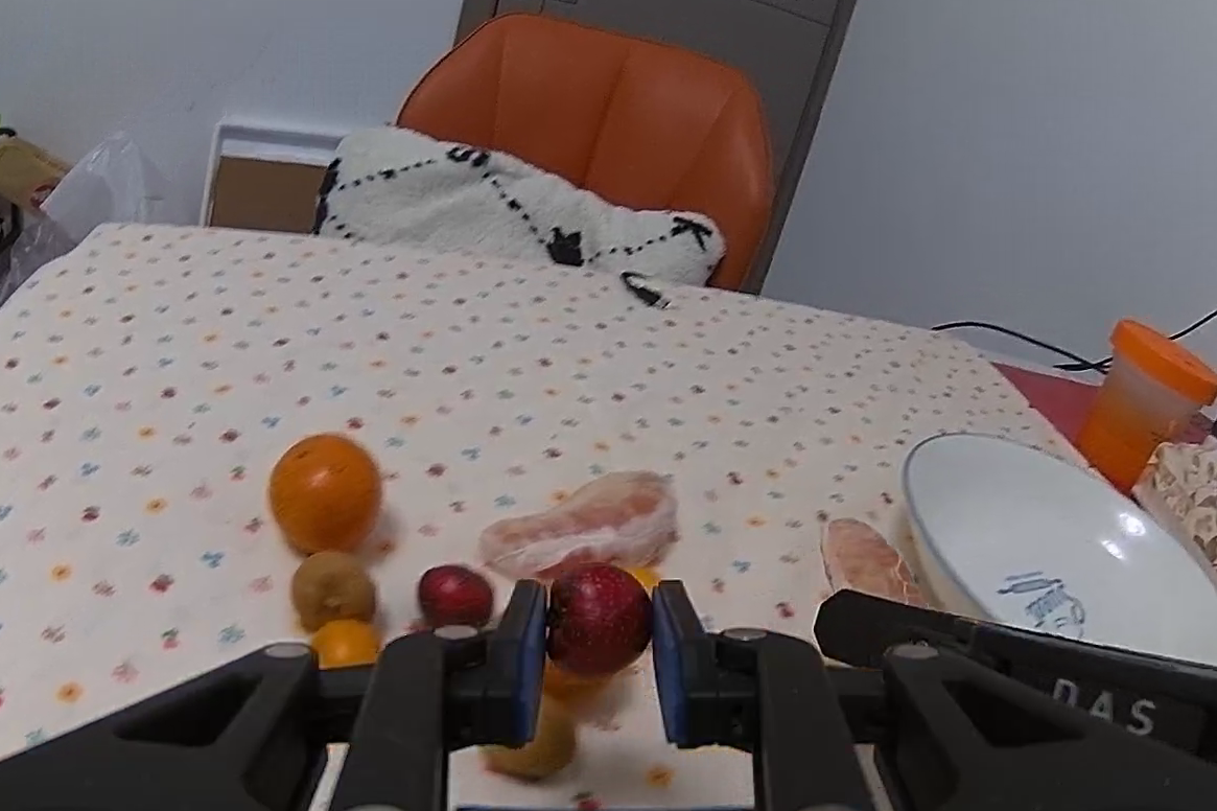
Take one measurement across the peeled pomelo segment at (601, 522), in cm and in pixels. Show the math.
True span ≈ 7.7 cm
Edge pixels: (479, 540), (676, 512)
Apparent span = √((676 - 479)² + (540 - 512)²) = 199 px
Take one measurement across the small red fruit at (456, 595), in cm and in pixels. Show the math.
True span ≈ 2.3 cm
Edge pixels: (418, 597), (493, 594)
Apparent span = √((493 - 418)² + (597 - 594)²) = 75 px
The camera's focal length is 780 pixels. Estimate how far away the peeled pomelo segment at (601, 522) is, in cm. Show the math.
Distance from the camera = focal length × true span / apparent span = 780 × 7.7 / 199 = 30.2 cm
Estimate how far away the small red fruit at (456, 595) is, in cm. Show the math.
Distance from the camera = focal length × true span / apparent span = 780 × 2.3 / 75 = 23.9 cm
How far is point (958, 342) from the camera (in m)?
0.643
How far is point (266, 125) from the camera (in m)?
1.465
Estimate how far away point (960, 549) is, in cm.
34.4
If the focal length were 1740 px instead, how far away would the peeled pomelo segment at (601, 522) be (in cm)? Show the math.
Distance from the camera = focal length × true span / apparent span = 1740 × 7.7 / 199 = 67.3 cm
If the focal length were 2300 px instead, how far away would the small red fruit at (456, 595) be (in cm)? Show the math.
Distance from the camera = focal length × true span / apparent span = 2300 × 2.3 / 75 = 70.5 cm
